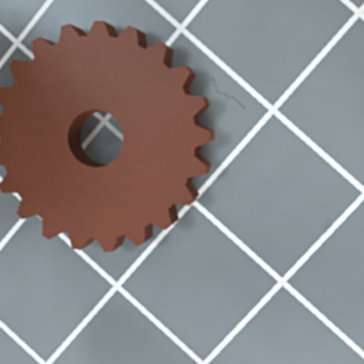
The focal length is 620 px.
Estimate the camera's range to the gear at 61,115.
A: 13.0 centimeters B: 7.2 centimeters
A: 13.0 centimeters
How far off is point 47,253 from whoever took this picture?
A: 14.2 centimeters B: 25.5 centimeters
A: 14.2 centimeters
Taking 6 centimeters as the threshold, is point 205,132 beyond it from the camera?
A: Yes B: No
A: Yes
